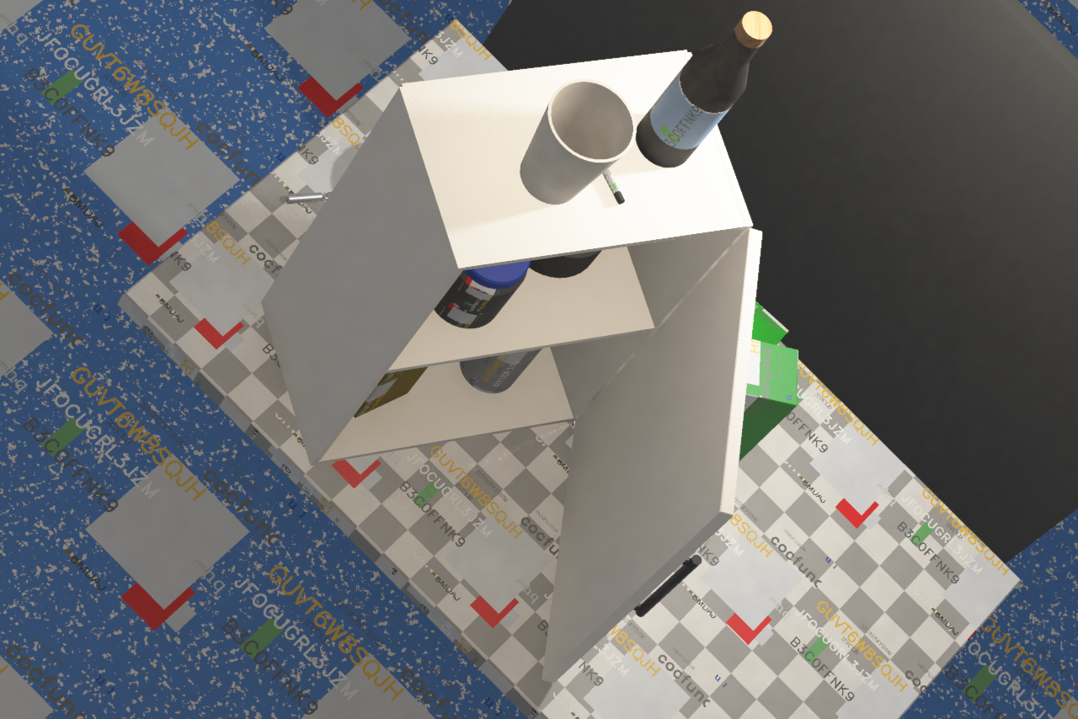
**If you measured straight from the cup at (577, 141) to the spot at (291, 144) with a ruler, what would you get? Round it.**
approximately 158 cm

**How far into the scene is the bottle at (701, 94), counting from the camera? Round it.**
approximately 310 cm

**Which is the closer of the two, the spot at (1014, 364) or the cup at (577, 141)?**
the cup at (577, 141)

